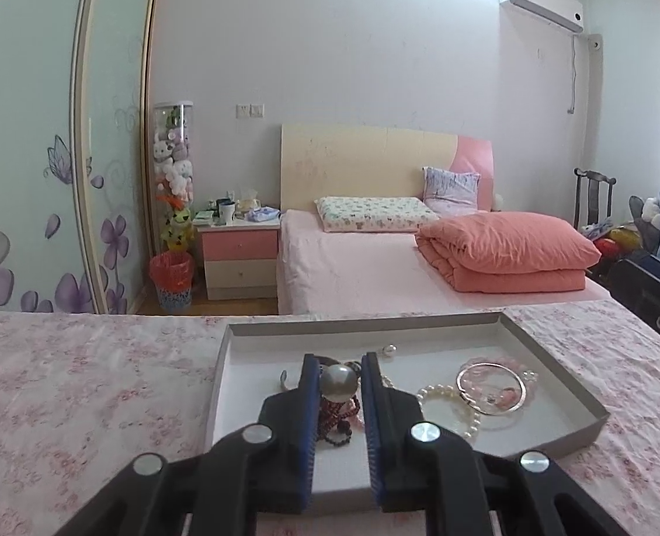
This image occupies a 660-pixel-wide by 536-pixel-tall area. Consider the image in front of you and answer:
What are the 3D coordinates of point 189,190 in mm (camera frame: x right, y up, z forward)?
(-837, 467, 1993)

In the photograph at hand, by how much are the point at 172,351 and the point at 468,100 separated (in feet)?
8.277

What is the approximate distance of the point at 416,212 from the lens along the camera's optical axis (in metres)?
1.975

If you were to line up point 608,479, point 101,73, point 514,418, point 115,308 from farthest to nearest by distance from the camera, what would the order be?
point 115,308
point 101,73
point 514,418
point 608,479

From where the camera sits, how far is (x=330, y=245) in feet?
5.462

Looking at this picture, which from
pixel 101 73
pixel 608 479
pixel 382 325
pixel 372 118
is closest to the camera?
pixel 608 479

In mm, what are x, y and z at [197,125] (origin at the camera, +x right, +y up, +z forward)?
(-832, 890, 2014)

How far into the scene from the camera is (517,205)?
8.375 ft

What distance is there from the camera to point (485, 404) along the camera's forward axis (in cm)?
29.4

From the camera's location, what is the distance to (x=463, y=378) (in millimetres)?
325

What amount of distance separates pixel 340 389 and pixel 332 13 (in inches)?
95.72

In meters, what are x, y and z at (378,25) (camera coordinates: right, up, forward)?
(0.301, 1.590, 1.944)

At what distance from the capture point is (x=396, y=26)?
1960 millimetres

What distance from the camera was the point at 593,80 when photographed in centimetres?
218.6

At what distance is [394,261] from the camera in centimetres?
150.2

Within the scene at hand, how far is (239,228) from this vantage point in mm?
1914

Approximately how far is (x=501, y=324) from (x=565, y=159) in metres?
2.930

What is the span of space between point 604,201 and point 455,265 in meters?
1.983

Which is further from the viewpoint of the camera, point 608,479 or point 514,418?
point 514,418

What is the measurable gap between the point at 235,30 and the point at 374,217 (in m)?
1.472

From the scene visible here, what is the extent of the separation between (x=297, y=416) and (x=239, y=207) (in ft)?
6.879

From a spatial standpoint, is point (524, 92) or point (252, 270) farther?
point (524, 92)
